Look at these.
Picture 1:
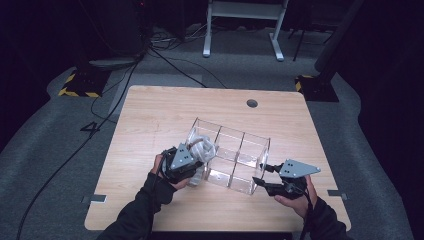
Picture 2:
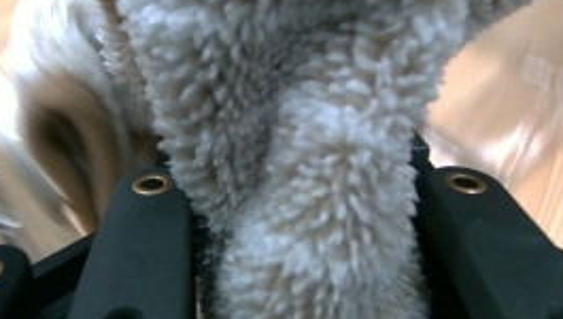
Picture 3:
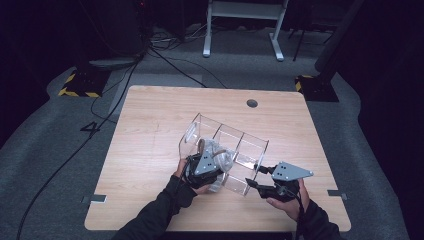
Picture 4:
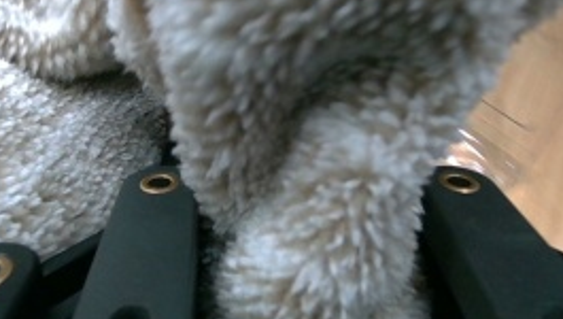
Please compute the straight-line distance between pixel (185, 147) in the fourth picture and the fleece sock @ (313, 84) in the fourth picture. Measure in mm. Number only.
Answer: 21
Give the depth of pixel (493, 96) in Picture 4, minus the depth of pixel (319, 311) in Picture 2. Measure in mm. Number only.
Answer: 157
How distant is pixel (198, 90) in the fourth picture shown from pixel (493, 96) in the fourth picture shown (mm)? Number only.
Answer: 197
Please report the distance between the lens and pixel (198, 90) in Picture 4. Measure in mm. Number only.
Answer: 60
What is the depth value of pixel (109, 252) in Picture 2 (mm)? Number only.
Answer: 63
